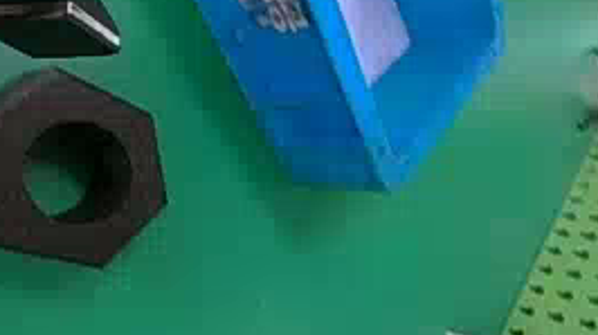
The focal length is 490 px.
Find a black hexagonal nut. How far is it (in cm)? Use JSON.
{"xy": [55, 106], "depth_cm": 22.1}
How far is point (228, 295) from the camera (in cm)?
37.5
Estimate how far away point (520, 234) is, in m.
0.836
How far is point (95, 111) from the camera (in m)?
0.235
